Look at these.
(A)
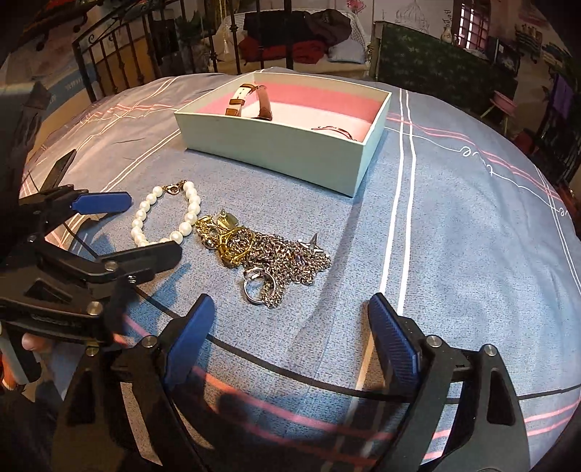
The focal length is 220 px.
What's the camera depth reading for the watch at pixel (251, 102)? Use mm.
292 millimeters.
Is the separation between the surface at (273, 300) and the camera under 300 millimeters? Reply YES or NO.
YES.
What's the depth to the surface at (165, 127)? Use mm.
294 millimeters.
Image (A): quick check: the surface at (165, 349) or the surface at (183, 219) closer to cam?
The surface at (165, 349).
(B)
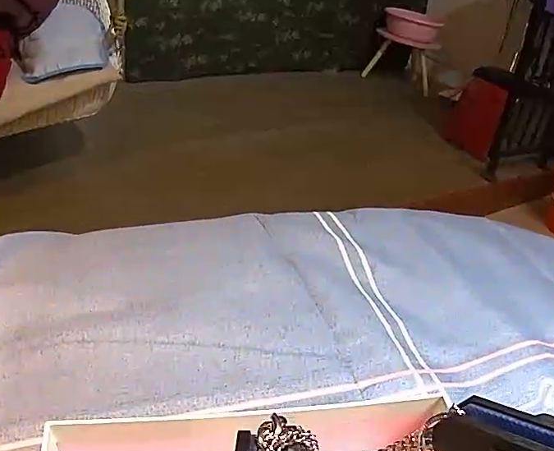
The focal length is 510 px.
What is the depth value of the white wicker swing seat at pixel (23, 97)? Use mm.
1179 millimeters.
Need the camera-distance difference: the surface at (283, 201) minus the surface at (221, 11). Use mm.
-774 millimeters.
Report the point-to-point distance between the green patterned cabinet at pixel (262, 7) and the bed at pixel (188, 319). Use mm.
2397 millimeters.
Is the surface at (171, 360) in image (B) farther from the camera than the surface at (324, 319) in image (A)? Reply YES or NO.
YES.
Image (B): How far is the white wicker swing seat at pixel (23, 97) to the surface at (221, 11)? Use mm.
1393 millimeters.
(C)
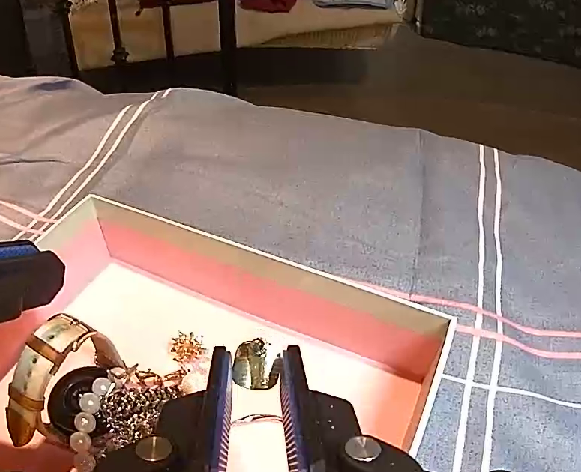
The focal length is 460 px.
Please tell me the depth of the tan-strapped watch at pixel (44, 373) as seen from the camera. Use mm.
150 millimeters.
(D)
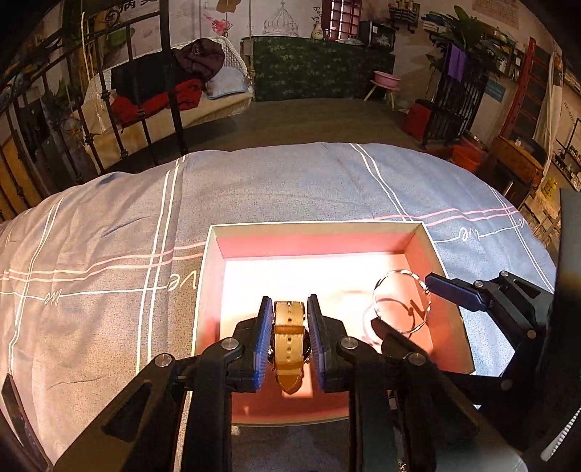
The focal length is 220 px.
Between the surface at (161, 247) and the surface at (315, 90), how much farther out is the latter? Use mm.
1803 millimeters.
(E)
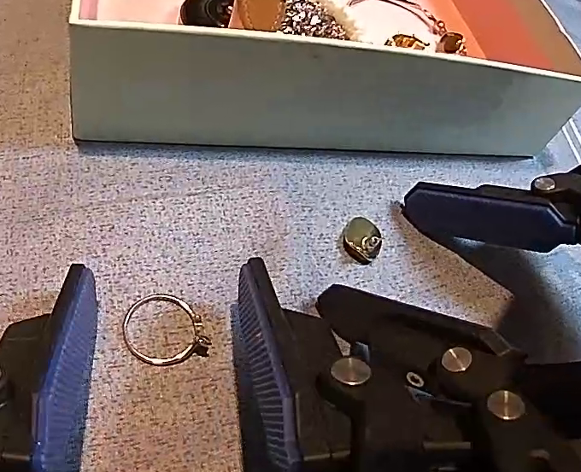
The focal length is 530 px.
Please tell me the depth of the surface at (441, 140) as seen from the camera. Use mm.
194 millimeters.
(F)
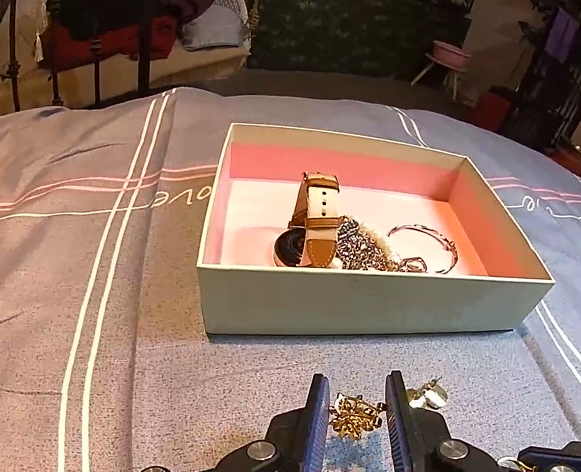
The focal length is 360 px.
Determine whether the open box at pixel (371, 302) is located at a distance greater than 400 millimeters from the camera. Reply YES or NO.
NO.
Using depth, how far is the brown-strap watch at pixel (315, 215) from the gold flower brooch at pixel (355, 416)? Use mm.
101 millimeters.
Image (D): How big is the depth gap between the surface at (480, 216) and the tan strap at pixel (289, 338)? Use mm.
158 millimeters.
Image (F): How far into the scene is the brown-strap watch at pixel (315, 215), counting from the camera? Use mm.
185 millimeters.
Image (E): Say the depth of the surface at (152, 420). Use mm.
121 millimeters.
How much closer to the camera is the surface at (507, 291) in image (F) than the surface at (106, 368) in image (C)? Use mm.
31 millimeters.
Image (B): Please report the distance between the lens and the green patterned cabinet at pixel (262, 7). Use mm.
2417 millimeters.
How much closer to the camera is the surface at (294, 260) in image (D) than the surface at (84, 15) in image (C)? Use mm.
893 millimeters.
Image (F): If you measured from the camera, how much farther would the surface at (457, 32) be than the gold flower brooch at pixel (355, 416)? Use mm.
2469 millimeters.
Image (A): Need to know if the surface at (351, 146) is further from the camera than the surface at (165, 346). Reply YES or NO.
YES.
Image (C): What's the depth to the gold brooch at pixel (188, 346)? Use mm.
221 millimeters.
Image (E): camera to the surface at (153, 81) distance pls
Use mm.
140 millimeters.
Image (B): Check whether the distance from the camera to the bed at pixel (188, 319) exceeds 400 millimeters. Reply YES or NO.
NO.
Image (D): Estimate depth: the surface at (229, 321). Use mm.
179 millimeters.
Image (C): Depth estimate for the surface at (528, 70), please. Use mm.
1976 millimeters.
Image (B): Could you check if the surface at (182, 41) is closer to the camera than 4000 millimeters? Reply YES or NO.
YES.
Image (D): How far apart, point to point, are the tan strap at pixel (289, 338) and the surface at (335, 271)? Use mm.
106 millimeters.
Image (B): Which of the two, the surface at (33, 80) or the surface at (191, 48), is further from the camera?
The surface at (191, 48).
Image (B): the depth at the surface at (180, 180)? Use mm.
1580 millimeters.
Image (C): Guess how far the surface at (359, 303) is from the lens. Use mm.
200 millimeters.
